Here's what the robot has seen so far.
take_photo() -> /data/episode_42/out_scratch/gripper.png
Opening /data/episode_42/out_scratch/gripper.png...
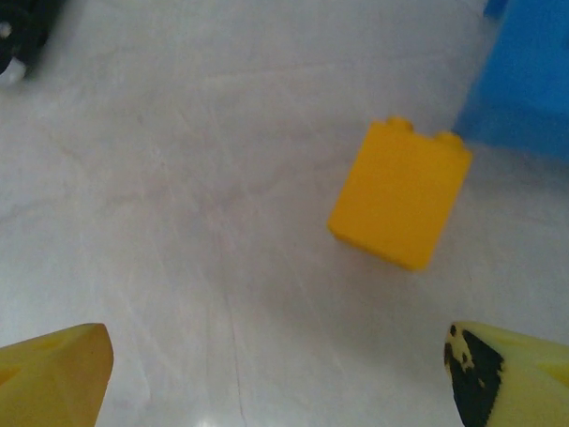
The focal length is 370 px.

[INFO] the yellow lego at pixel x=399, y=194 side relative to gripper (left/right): right
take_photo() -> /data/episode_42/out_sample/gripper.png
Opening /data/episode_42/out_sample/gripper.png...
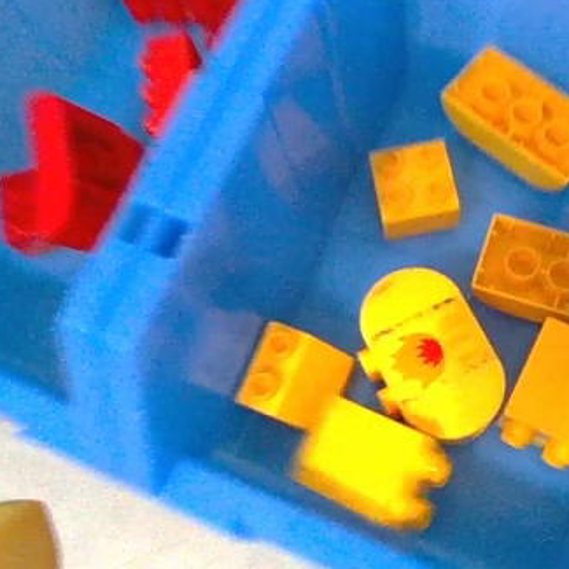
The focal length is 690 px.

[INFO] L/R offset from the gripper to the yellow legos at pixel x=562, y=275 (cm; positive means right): 7.1
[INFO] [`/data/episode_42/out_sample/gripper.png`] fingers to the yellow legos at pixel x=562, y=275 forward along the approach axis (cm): 16.4
